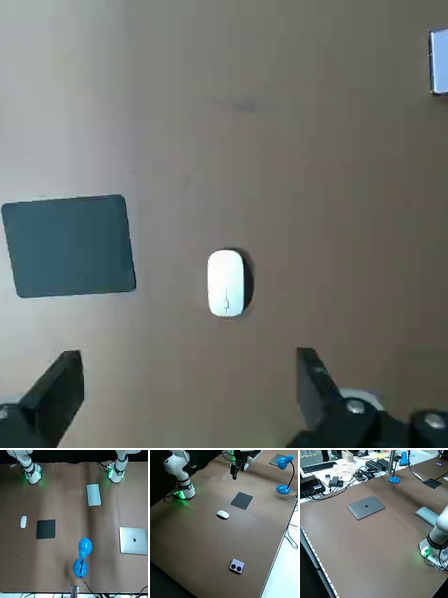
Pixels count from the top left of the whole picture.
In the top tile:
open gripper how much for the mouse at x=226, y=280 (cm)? 6
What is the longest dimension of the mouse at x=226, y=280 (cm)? 11
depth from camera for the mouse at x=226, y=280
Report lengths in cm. 58
